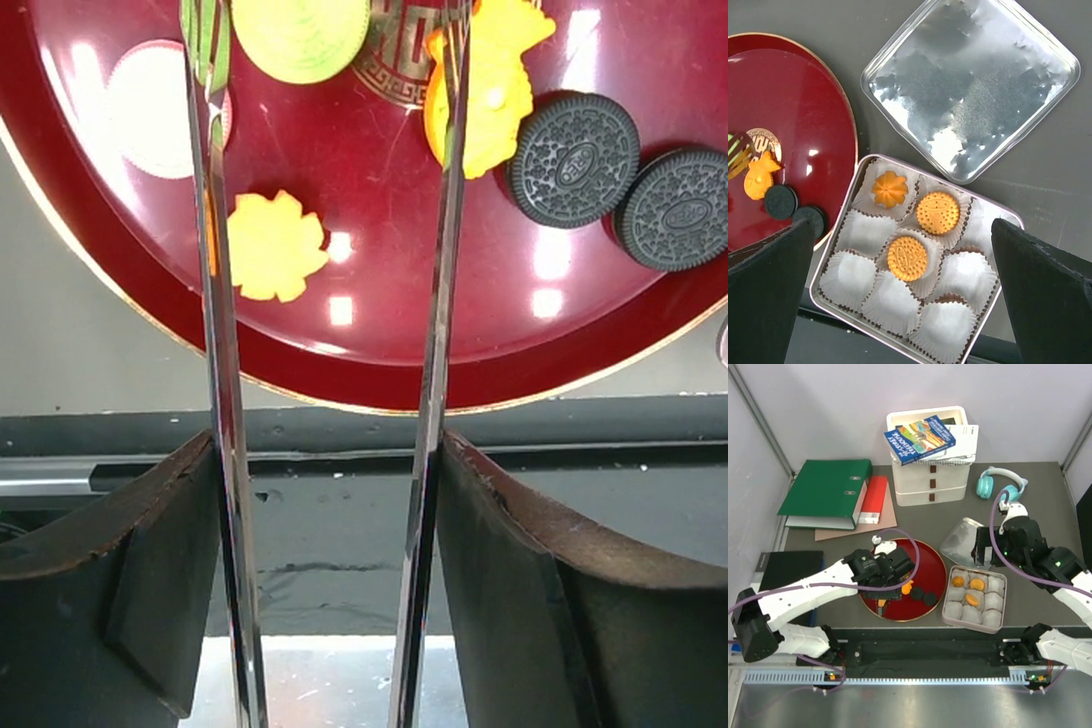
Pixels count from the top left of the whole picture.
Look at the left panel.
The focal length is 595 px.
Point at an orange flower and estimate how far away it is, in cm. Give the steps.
Pixel: (272, 242)
Edges: (274, 196), (284, 303)
Span in the image = √((284 − 274)² + (303 − 196)²) = 107 px
Real span ≈ 4.0 cm
Depth = focal length × real span / span in the image = 595 × 4.0 / 107 = 22.2 cm
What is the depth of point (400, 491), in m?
0.299
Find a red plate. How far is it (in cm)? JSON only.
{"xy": [409, 327], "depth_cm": 25.4}
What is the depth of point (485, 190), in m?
0.225
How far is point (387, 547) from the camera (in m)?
0.313
